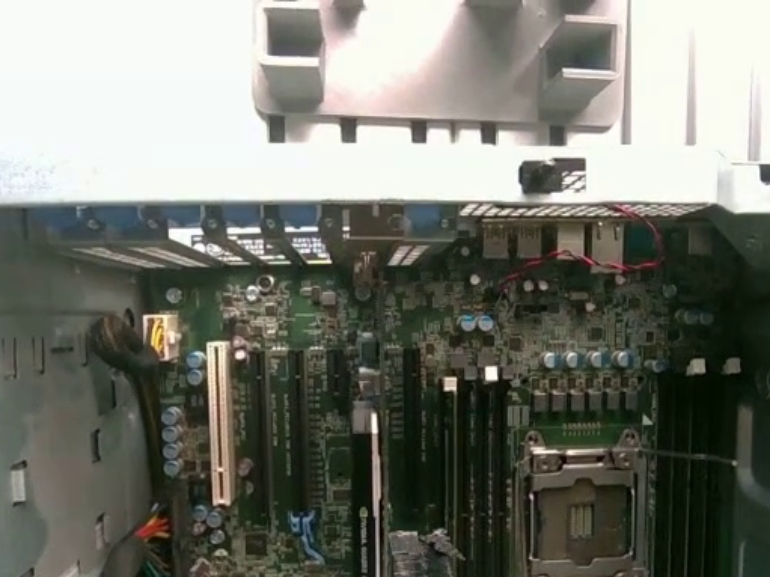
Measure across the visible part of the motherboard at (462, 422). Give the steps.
Real size ≈ 28.2 cm
Opposite edges: (163, 427), (674, 419)
Size in the image = √((674 − 163)² + (427 − 419)²) = 511 px
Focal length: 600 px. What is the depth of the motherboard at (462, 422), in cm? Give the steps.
Depth = focal length × real size / size in the image = 600 × 28.2 / 511 = 33.1 cm
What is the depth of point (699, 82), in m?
0.343
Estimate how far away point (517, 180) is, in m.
0.172
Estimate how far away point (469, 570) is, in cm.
33.0
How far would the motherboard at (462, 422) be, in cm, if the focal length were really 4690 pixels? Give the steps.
Depth = focal length × real size / size in the image = 4690 × 28.2 / 511 = 258.8 cm
